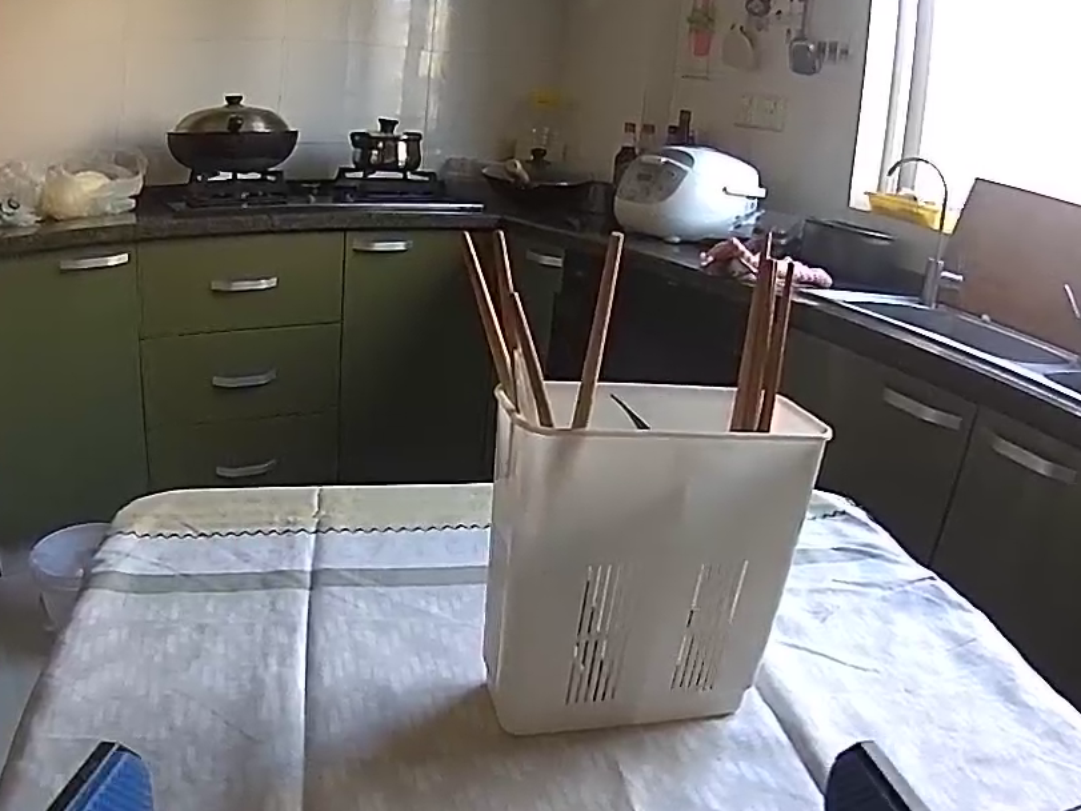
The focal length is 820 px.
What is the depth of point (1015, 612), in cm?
88.7
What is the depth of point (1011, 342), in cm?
119.6
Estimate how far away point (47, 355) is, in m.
1.53
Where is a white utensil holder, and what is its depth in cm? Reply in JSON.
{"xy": [637, 570], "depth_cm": 34.5}
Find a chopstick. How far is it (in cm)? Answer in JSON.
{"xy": [585, 395], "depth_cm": 30.3}
